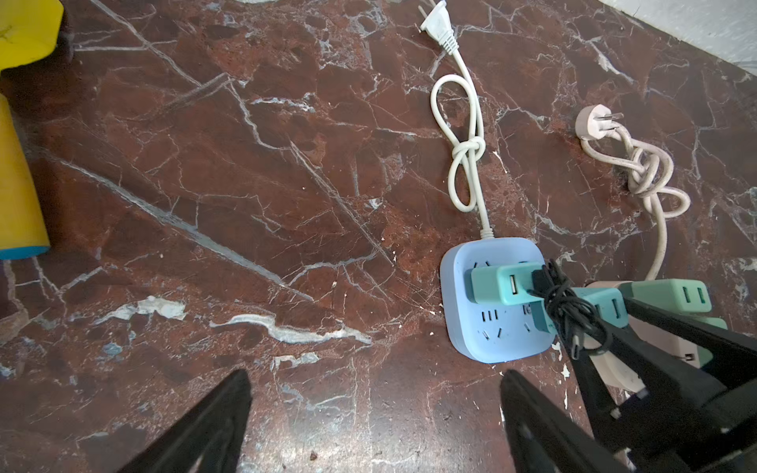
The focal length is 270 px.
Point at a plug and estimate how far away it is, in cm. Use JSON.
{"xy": [595, 123], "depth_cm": 30.4}
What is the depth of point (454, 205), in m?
0.271
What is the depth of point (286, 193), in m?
0.233
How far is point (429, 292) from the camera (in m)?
0.248
